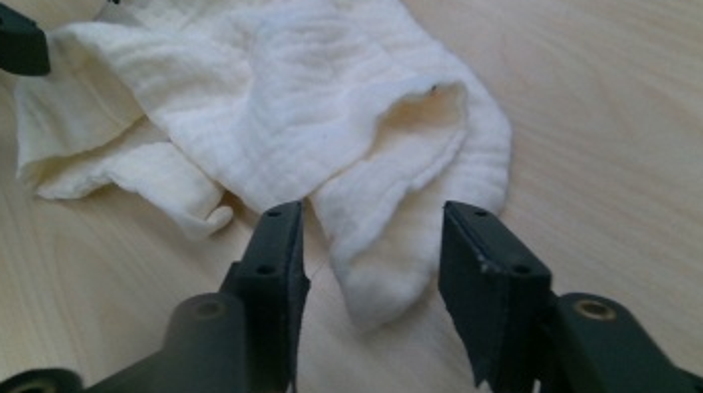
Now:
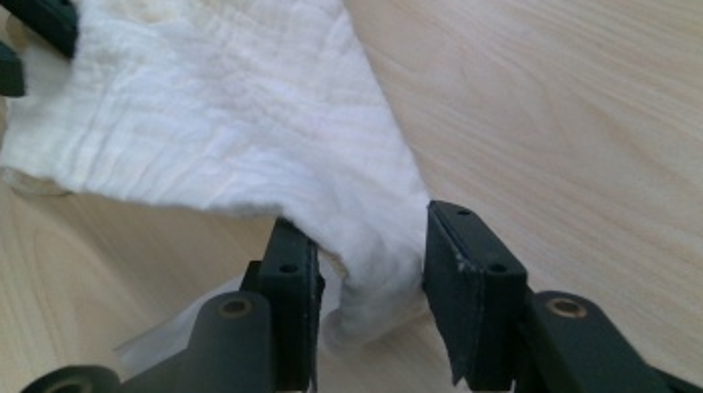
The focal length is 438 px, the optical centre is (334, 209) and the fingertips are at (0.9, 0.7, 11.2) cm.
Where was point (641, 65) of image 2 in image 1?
out of view
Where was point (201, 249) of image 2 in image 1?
[230, 254]
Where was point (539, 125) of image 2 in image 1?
[593, 111]
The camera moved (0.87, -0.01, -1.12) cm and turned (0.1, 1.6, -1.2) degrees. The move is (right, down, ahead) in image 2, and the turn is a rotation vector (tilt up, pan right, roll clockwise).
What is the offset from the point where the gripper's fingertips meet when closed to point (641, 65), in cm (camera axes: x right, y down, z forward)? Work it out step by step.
In image 1: out of view, so can't triangulate
Estimated depth ~ 16.9 cm
Right of the camera ~ 12.0 cm
Down from the camera ~ -5.7 cm
Offset = (right, down, depth) - fingertips = (12.0, -5.7, 16.9) - (0.9, 0.7, 11.2) = (11.1, -6.4, 5.7) cm
Is that point where the fingertips would close? no
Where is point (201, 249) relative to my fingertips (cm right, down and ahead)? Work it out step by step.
In image 1: (230, 254)
Lens distortion: small
With the camera's turn undone = (230, 254) rotated by (-0.1, -1.6, 1.2) degrees = (216, 253)
Parallax in x = 216 - 201 = 15 px
Pixels from centre = 216 - 334 = -118 px
Depth = (focal length * move right - pixels from centre * move ahead) / parallax = (438 * 0.87 - (-118) * (-1.12)) / 15 = (381.06 - 132.16) / 15 = 248.9 / 15 = 16.6 cm
Right of the camera = (x - centre x) * depth / focal length = (201 - 334) * 16.6 / 438 = -5.0 cm
Down from the camera = (y - centre y) * depth / focal length = (249 - 209) * 16.6 / 438 = 1.5 cm
Offset = (right, down, depth) - fingertips = (-5.0, 1.5, 16.6) - (0.9, 0.7, 11.2) = (-5.9, 0.8, 5.4) cm
Is that point where the fingertips would close? no
